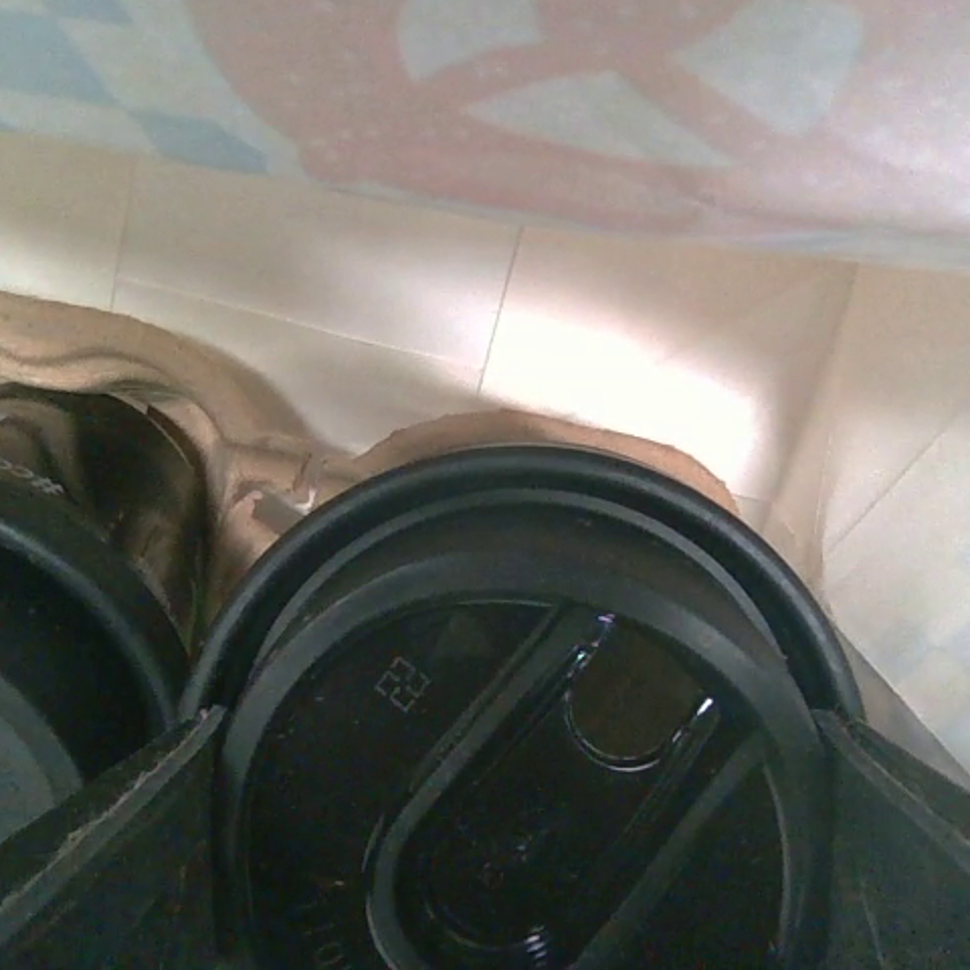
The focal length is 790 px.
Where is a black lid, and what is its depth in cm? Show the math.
Location: (526, 742)
Edge pixels: (188, 708), (857, 708)
Apparent span = 857 - 188 = 669 px
Real span ≈ 8.5 cm
Distance = focal length × real span / apparent span = 790 × 8.5 / 669 = 10.0 cm
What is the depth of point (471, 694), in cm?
9.4
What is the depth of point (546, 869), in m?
0.095
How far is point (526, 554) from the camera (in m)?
0.087
